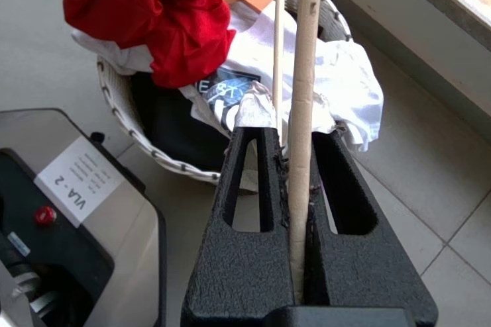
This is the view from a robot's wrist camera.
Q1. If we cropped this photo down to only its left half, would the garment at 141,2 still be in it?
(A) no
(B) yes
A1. (B)

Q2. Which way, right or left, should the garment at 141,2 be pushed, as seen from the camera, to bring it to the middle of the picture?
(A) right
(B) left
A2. (A)

